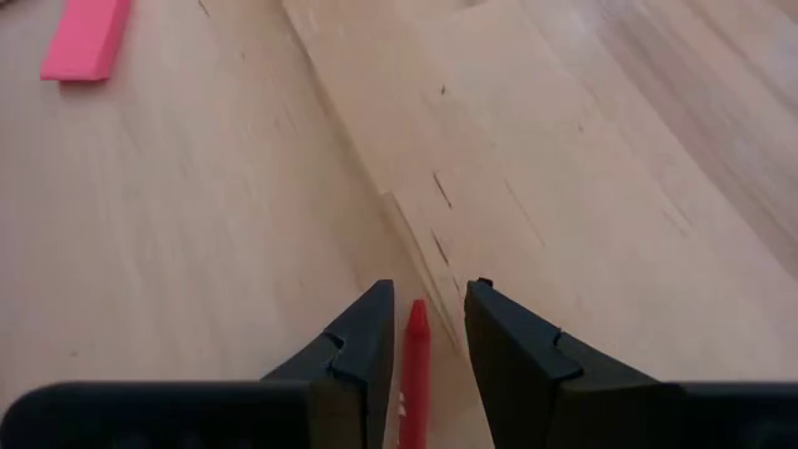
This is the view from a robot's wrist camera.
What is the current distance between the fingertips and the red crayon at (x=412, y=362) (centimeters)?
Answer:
2.5
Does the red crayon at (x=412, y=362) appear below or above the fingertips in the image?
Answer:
below
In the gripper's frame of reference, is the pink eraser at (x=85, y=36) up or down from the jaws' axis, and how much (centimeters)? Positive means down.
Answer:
-7.1
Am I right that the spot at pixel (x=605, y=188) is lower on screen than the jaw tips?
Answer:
no
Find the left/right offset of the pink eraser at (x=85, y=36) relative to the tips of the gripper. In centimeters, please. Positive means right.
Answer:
-13.1
